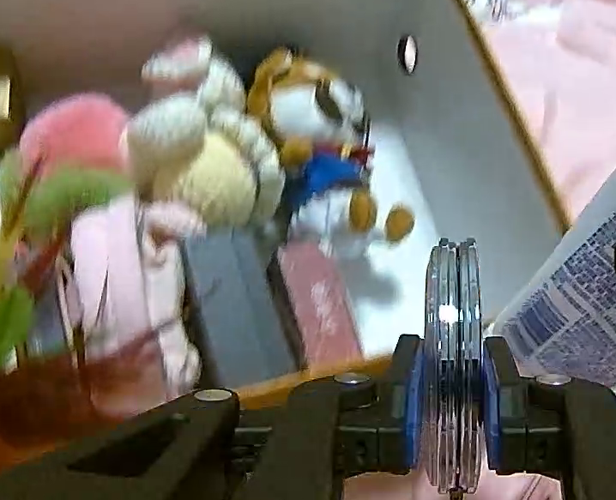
Prompt: Now find how far the white Vaseline tube @ x=602, y=296 is from the surface at x=10, y=99.
Response: 28.6 cm

Prompt: Now find how far the surface at x=507, y=385 is from the surface at x=137, y=93.
Response: 31.8 cm

Prompt: Now find how far the surface at x=329, y=198 is from the surface at x=51, y=160.
Response: 13.8 cm

